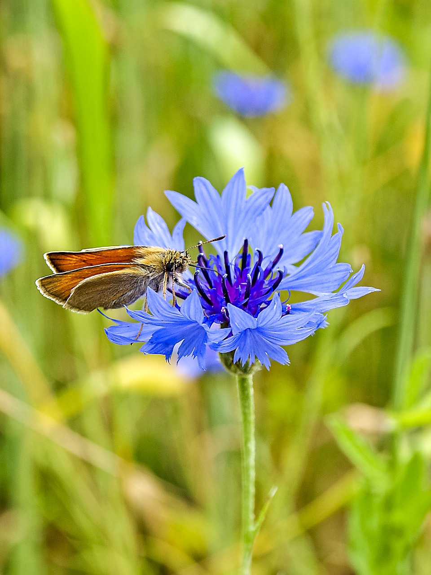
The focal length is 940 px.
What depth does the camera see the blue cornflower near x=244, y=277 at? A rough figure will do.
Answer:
Roughly 0.12 metres from the viewpoint.
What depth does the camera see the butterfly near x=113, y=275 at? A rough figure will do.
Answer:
Roughly 0.11 metres from the viewpoint.
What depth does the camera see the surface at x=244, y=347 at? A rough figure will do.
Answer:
Roughly 0.10 metres from the viewpoint.
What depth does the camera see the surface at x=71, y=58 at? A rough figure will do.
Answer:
Roughly 0.13 metres from the viewpoint.
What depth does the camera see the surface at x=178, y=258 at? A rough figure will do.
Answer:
Roughly 0.12 metres from the viewpoint.
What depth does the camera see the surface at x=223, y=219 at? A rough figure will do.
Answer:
Roughly 0.12 metres from the viewpoint.
